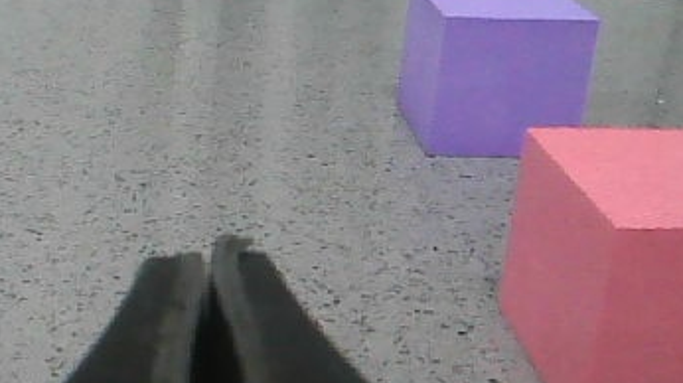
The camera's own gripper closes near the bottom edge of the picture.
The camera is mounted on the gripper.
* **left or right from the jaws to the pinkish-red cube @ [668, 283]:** right
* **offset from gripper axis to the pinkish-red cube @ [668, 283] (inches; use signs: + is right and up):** [4.3, -1.9]
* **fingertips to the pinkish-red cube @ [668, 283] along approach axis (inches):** 3.9
